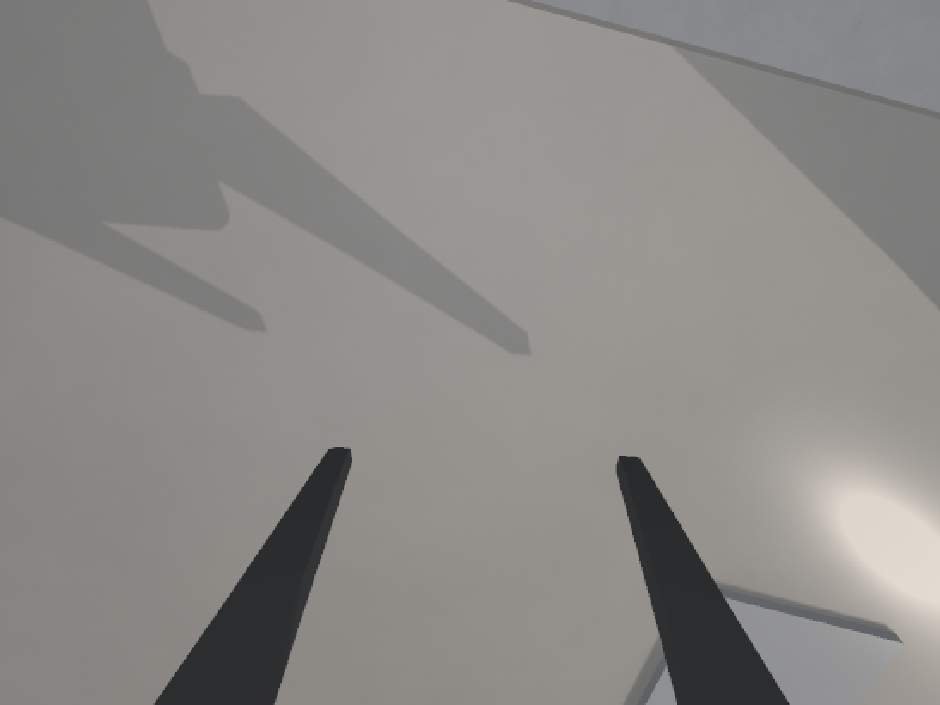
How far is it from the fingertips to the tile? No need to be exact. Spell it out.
fifteen centimetres
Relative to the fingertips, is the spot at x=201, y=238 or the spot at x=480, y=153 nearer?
the spot at x=480, y=153
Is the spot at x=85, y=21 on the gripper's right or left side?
left
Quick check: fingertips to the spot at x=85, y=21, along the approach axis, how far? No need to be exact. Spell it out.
six centimetres
